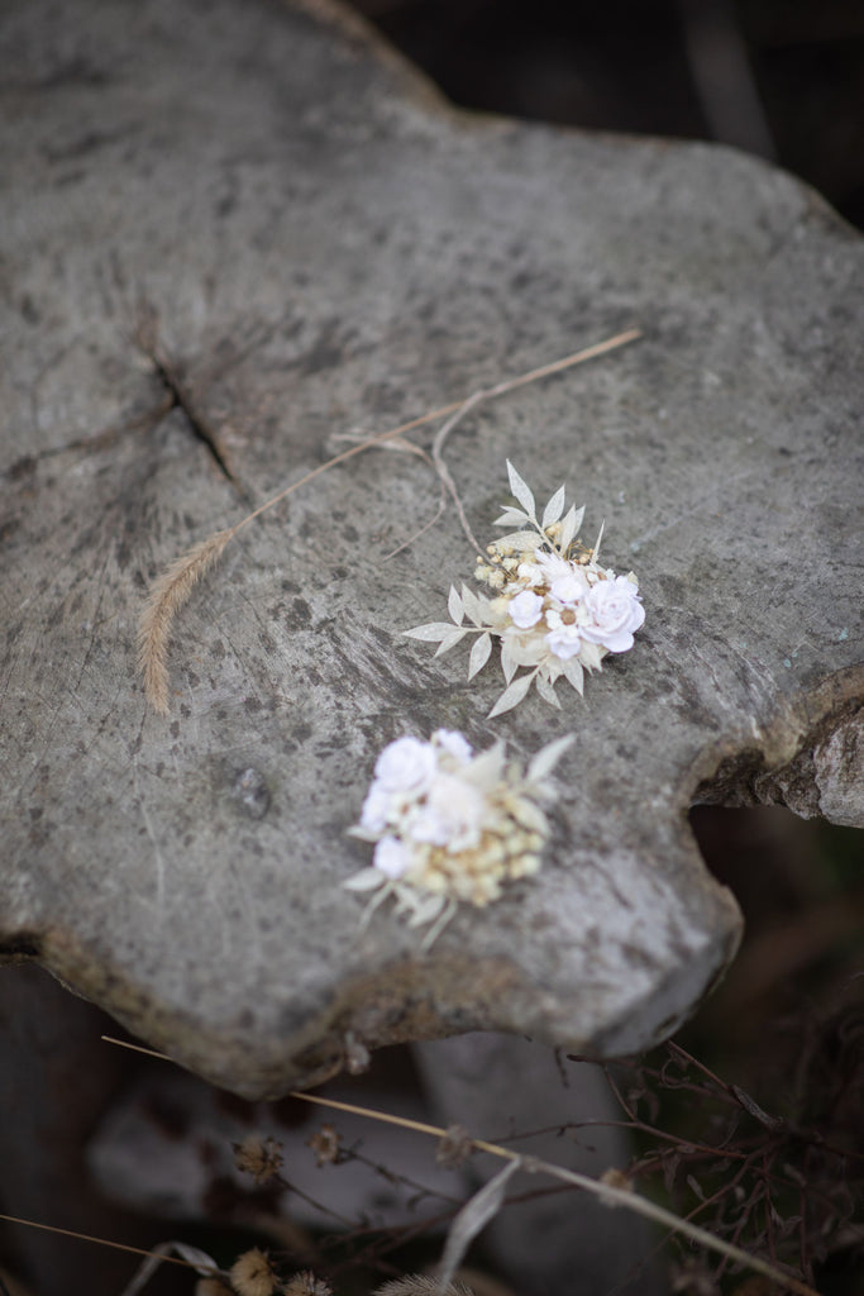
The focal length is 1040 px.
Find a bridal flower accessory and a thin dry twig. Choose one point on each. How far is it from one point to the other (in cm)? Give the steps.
Bridal flower accessory: pixel (540, 603), depth: about 30.3 cm
Thin dry twig: pixel (216, 542), depth: about 33.0 cm
Difference across the image: about 10.2 cm
Depth difference = 33.0 - 30.3 = 2.7 cm
Total distance = sqrt(difference across the image^2 + depth difference^2) = sqrt(10.2^2 + 2.7^2) = 10.6 cm
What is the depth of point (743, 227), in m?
0.404
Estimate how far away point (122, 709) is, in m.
0.305
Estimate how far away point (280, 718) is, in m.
0.298
